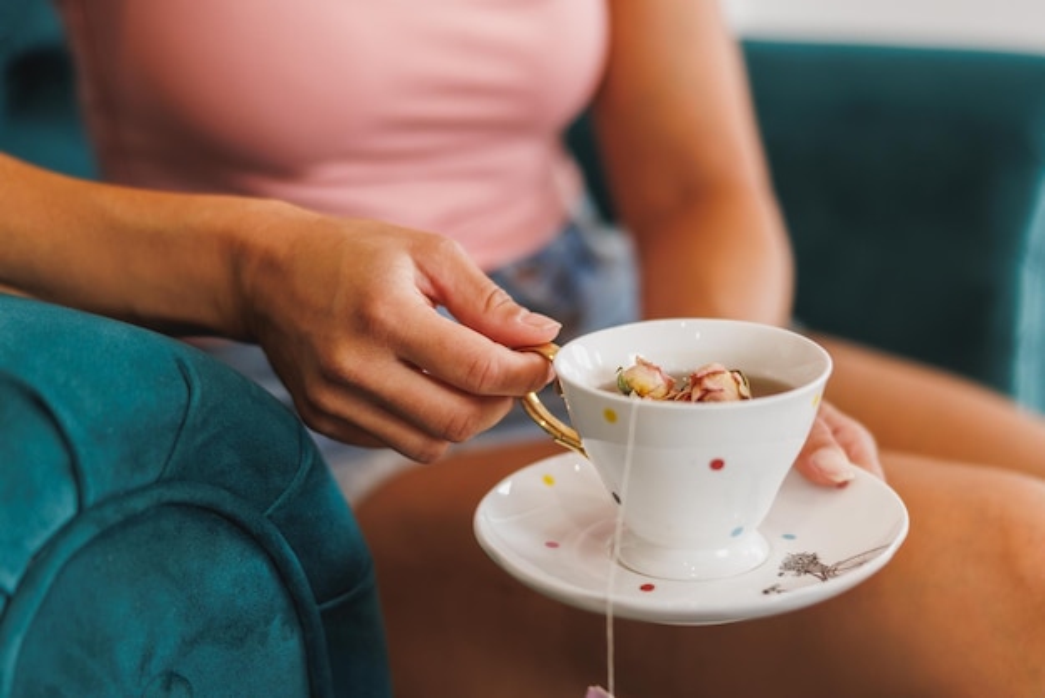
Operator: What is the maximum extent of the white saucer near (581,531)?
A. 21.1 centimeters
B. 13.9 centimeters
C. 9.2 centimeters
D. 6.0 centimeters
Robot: B
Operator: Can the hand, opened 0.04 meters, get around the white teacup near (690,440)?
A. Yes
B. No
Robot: B
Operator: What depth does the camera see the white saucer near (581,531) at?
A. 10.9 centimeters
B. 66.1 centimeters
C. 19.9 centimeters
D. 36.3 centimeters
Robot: B
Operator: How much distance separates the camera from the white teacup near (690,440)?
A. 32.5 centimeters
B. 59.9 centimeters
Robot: B
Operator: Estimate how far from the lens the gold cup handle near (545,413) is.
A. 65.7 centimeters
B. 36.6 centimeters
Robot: A
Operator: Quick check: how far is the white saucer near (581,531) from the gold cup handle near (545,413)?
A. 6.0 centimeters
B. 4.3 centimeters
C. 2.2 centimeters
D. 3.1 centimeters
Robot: B
